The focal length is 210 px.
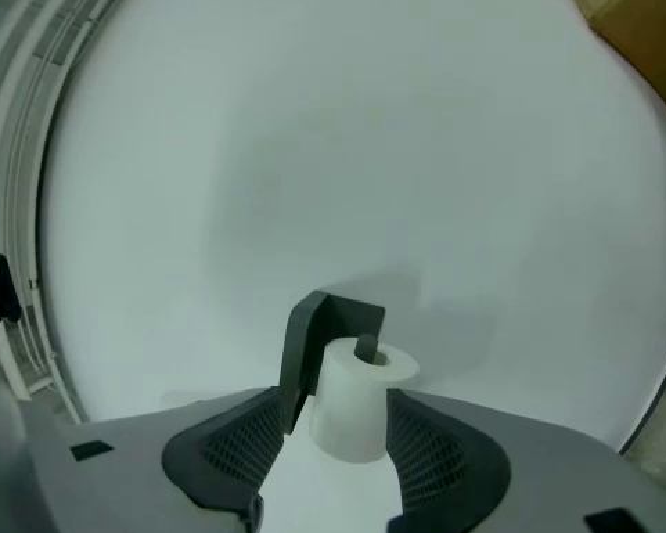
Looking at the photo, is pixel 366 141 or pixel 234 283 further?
pixel 234 283

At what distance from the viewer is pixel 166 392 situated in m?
0.352

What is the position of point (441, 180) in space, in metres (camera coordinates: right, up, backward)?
(0.124, 0.102, -0.220)

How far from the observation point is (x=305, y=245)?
10.19 inches

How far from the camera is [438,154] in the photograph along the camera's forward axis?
0.217 m

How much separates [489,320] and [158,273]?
0.523 meters

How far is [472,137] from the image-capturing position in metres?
0.205

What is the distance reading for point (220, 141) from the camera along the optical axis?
0.265 meters

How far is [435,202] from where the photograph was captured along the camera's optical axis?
22.4cm

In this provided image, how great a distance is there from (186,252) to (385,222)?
30.0cm

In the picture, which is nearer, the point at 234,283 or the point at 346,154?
the point at 346,154

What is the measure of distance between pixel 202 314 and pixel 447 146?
0.419m

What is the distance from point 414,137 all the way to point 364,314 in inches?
8.78

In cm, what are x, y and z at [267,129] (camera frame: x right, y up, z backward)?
(-8.7, 18.4, -25.1)

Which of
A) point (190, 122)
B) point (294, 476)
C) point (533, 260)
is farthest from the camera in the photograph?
point (294, 476)

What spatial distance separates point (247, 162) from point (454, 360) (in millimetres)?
386

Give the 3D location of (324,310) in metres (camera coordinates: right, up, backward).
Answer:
(-0.010, -0.050, -0.232)

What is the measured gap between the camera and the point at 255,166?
260 mm

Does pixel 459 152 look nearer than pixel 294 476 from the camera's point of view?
Yes

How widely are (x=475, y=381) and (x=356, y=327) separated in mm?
193

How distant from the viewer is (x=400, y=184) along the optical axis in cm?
23.0

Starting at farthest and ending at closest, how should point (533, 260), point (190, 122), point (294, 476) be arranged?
point (294, 476) → point (190, 122) → point (533, 260)

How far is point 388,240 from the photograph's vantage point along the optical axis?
24.0cm
